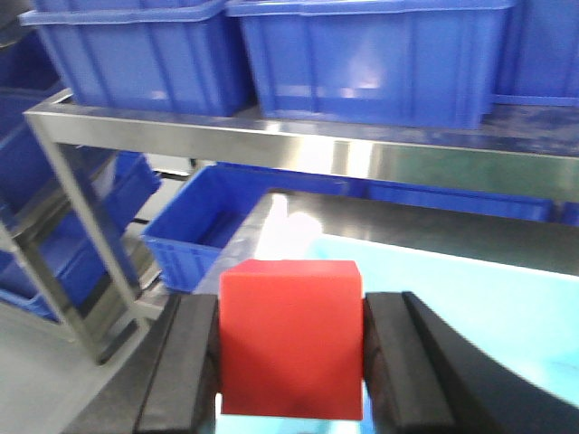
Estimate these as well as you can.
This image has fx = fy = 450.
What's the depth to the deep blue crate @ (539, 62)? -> approx. 23.8 inches
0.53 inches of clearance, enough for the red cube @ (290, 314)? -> no
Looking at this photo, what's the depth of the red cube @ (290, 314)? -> approx. 4.2 inches
